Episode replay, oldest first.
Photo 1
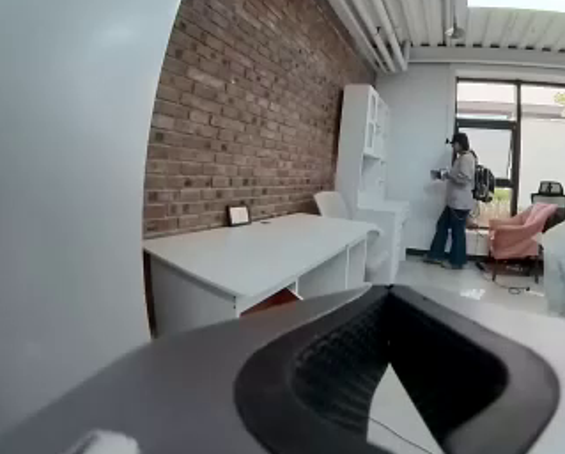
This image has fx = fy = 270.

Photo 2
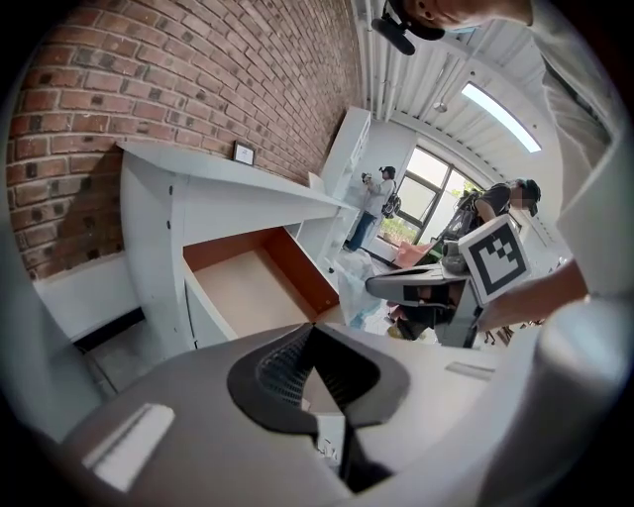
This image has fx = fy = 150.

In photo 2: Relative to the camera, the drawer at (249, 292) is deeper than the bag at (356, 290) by 0.13m.
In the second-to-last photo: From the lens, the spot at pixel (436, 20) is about 2.08m away.
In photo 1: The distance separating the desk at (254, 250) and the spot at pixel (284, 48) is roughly 1.29m.
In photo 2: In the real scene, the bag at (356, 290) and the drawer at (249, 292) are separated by 0.24m, point to point.
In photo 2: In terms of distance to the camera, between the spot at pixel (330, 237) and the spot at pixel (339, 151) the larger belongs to the spot at pixel (339, 151).
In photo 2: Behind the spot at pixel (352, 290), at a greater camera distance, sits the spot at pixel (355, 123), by 1.23m.
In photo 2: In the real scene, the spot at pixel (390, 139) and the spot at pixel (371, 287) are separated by 3.42m, point to point.
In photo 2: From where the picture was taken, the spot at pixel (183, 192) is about 0.10m away.
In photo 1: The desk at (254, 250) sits 1.15m from the camera.
